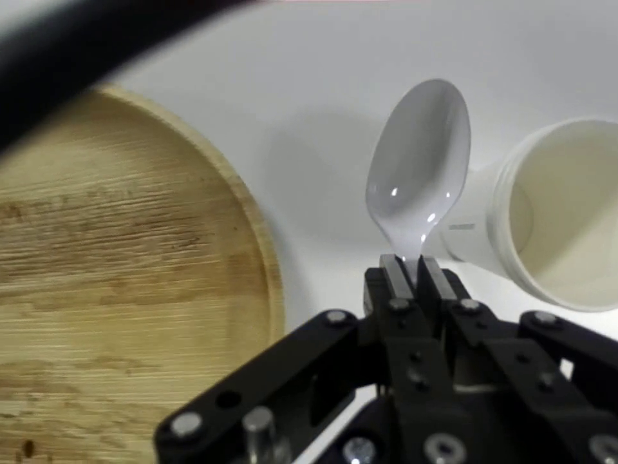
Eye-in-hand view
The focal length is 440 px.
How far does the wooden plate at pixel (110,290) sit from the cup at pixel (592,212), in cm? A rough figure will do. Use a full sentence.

The cup at pixel (592,212) and the wooden plate at pixel (110,290) sit about 27cm from each other.

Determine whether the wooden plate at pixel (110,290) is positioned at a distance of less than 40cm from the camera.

Yes.

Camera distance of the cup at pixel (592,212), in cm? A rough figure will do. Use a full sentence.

The range from the camera to the cup at pixel (592,212) is 23cm.

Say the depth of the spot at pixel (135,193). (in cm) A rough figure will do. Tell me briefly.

The depth of the spot at pixel (135,193) is 25cm.

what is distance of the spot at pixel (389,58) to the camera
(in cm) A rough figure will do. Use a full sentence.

The estimated depth of the spot at pixel (389,58) from the camera is 27cm.

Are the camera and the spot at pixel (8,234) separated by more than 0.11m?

Yes.

